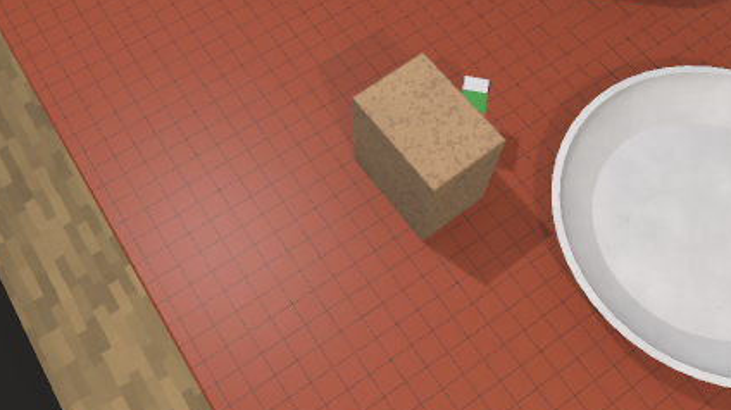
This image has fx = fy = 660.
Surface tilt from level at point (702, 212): 0°
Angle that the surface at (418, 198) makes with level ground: 90°
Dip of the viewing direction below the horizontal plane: 67°
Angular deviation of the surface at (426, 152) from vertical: 90°
